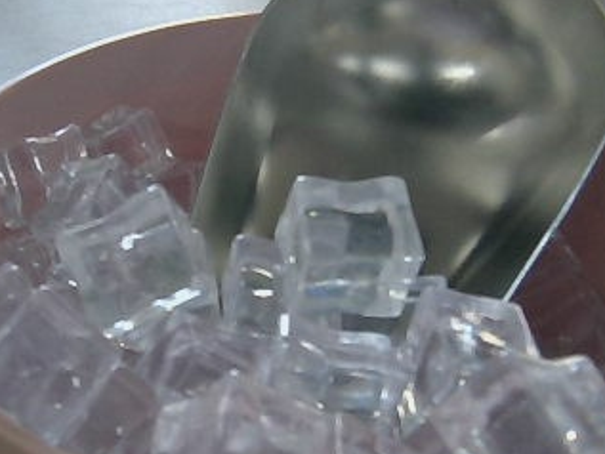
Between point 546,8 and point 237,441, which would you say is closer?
point 237,441

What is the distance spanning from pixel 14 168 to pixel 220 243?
5.9 cm

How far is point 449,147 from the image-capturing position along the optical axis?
24.0cm

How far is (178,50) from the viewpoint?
0.281 metres

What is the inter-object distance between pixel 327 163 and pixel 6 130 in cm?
8.7

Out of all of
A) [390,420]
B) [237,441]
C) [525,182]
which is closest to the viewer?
[237,441]

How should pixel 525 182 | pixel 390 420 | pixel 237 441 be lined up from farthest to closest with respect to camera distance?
pixel 525 182 → pixel 390 420 → pixel 237 441

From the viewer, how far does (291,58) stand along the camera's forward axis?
250 millimetres

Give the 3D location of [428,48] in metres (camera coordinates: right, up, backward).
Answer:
(0.033, 0.047, -0.247)

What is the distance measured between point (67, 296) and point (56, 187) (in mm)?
54

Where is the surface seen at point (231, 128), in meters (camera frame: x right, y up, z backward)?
(-0.020, 0.027, -0.250)

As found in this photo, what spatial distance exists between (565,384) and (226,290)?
8.4cm

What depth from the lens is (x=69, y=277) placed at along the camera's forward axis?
0.207 m

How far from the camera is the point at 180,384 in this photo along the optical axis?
174 millimetres

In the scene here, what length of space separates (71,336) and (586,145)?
13.8cm

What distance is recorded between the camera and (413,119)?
0.796 ft

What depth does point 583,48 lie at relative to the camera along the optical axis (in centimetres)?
23.9

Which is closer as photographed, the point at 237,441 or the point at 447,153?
the point at 237,441

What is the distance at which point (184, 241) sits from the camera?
21.2 centimetres

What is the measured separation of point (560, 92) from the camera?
0.783ft

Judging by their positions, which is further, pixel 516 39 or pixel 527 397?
pixel 516 39

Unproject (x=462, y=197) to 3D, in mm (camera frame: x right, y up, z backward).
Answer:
(41, 7, -237)
